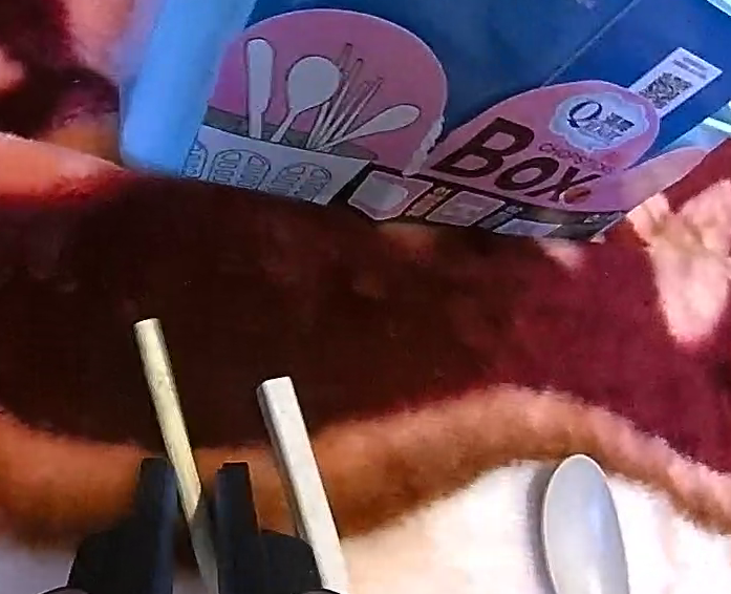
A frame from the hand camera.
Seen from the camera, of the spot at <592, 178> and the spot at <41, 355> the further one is the spot at <592, 178>.
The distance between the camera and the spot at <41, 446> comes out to 11.2 cm.
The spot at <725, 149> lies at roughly 35.5 cm from the camera.
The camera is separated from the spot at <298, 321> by 15.5 cm.
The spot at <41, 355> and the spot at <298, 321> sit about 6.1 cm from each other.
